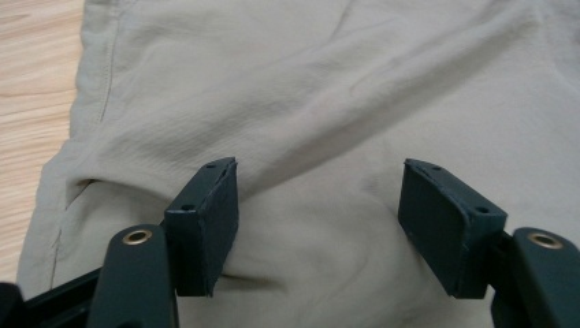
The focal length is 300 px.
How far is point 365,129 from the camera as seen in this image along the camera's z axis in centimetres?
11.7

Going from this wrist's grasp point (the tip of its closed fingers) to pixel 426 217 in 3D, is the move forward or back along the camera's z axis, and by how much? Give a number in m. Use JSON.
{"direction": "back", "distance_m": 0.032}

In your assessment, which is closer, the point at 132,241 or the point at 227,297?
the point at 132,241

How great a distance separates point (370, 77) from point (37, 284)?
0.445 ft

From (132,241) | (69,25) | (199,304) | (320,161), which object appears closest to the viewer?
(132,241)

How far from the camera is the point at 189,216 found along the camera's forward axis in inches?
2.58

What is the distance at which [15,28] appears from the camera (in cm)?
16.1

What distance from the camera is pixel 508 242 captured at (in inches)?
2.56

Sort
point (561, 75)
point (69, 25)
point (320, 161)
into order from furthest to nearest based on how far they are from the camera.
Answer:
point (69, 25) > point (561, 75) > point (320, 161)

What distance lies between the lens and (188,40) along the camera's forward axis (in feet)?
0.49

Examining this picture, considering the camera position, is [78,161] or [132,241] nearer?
[132,241]

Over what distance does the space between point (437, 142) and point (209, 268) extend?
0.09 metres

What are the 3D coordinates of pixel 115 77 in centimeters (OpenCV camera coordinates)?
(-7.8, -3.9, 13.1)

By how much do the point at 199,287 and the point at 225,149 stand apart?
5.2cm

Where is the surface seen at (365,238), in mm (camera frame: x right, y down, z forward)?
(24, 24, 95)

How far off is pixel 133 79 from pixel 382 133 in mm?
109

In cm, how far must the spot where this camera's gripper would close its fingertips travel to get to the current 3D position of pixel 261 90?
4.3

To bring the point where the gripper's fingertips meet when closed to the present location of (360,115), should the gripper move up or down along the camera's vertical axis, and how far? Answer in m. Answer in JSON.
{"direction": "up", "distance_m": 0.027}

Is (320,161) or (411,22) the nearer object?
(320,161)

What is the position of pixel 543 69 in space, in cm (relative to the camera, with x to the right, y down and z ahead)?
(11.9, -4.5, 13.9)

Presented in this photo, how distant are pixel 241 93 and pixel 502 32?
0.13 meters

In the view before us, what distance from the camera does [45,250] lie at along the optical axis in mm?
87

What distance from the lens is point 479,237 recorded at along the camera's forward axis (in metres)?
0.07

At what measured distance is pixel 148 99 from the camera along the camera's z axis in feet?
0.40

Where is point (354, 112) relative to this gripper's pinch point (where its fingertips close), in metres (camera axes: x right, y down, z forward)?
(0.016, -0.027, 0.002)

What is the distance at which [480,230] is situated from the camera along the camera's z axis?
0.215ft

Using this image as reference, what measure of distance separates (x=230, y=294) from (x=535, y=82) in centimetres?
15.7
